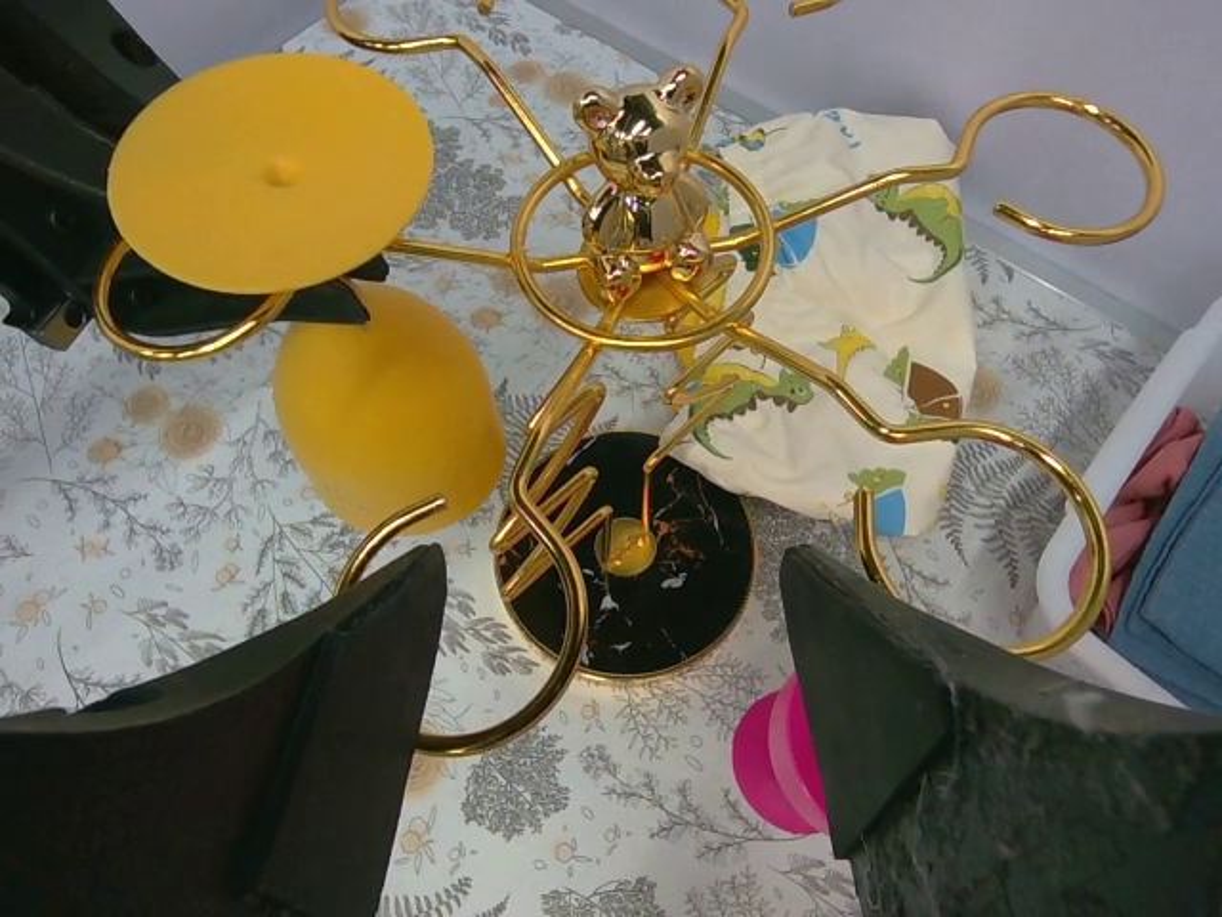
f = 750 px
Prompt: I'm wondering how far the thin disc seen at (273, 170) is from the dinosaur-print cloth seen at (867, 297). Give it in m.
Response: 0.391 m

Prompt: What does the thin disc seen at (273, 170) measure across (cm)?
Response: 7.4 cm

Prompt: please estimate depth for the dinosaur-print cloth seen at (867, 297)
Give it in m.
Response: 0.481 m

